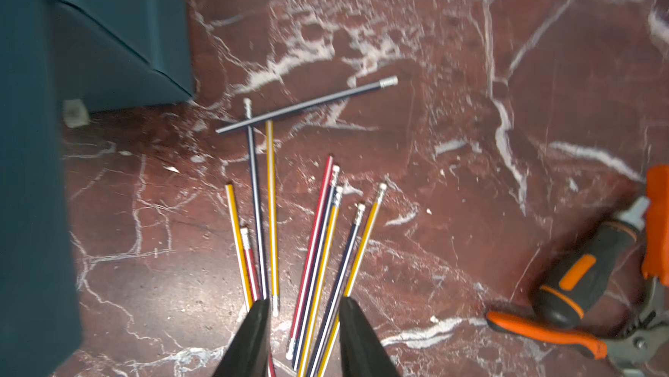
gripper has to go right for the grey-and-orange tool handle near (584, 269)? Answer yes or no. Yes
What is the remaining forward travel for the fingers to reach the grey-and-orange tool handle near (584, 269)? 11 centimeters
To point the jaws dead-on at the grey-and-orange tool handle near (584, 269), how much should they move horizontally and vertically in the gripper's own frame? 26 centimeters to the right and 10 centimeters down
